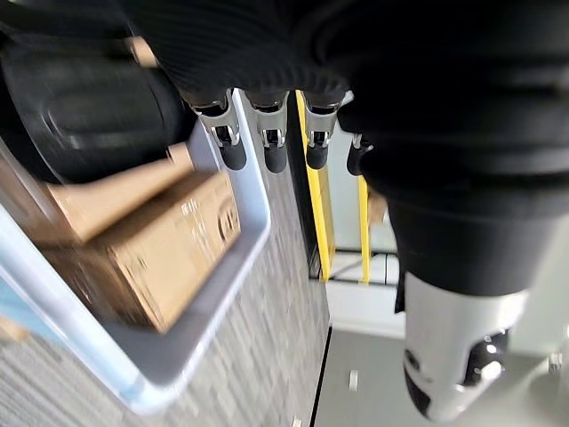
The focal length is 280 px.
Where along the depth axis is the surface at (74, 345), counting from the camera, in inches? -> That's 9.8 inches.
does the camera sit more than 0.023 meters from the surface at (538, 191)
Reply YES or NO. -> YES
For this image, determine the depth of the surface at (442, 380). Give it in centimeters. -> Maybe 7.1 centimeters.
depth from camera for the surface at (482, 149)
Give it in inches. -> I'd say 1.9 inches.
